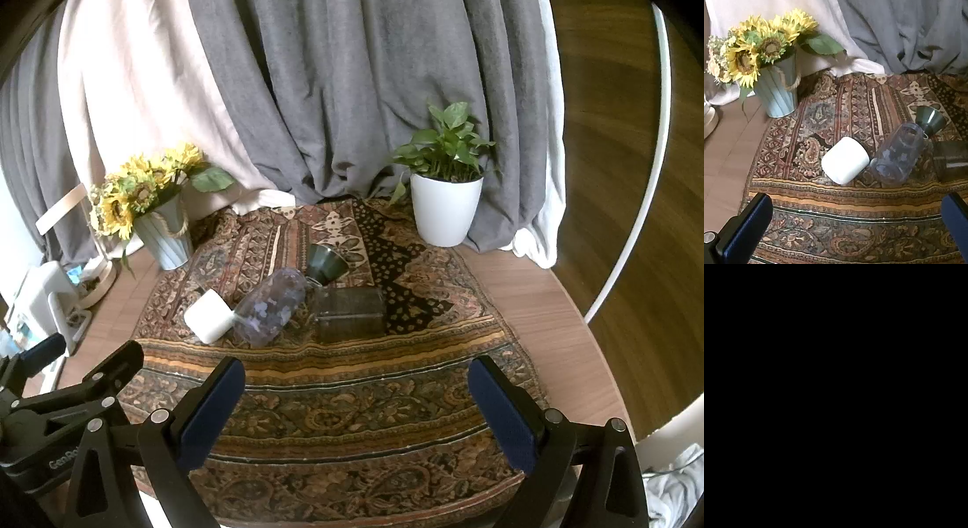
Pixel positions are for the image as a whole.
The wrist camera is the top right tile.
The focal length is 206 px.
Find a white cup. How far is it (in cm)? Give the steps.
Pixel: (845, 159)
Edge pixels: (828, 176), (861, 145)
Size in the image = sqrt((861 - 828)^2 + (176 - 145)^2) = 45 px
Real size ≈ 7.9 cm
Depth = focal length * real size / size in the image = 206 * 7.9 / 45 = 36.2 cm
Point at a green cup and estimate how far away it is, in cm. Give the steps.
Pixel: (930, 118)
Edge pixels: (919, 106), (939, 130)
Size in the image = sqrt((939 - 919)^2 + (130 - 106)^2) = 31 px
Real size ≈ 6.8 cm
Depth = focal length * real size / size in the image = 206 * 6.8 / 31 = 45.2 cm
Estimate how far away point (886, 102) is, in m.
0.555
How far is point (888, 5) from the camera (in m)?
0.432
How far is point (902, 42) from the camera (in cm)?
52.3
